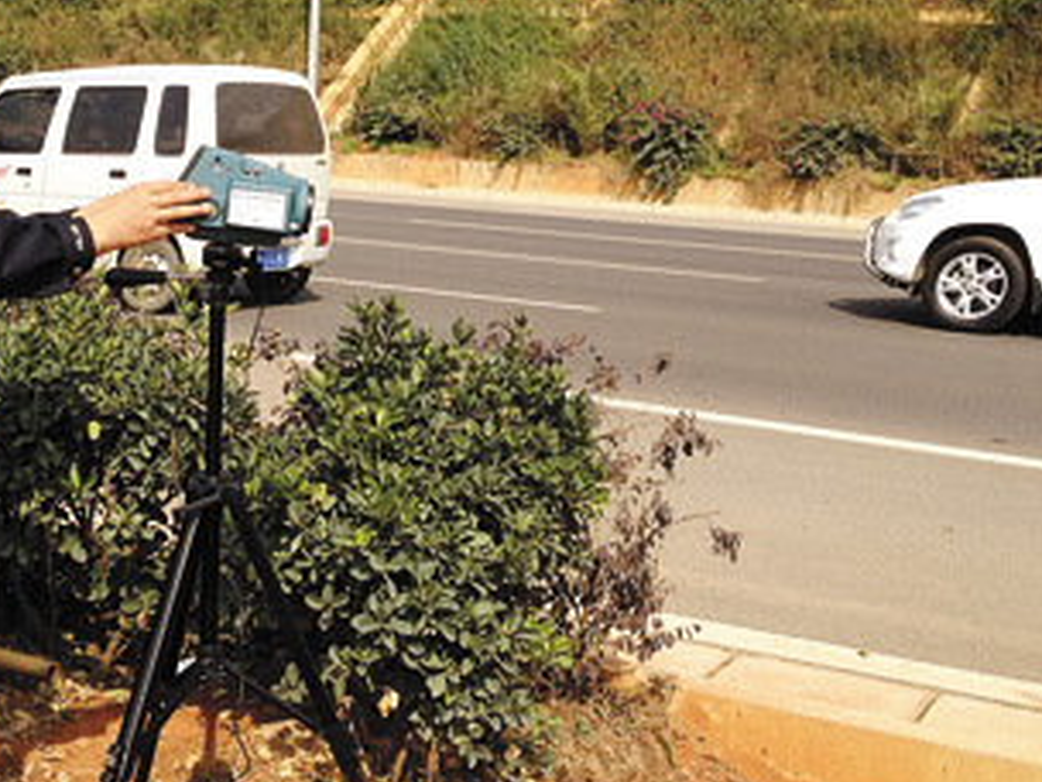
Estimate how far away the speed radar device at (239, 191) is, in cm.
245.5
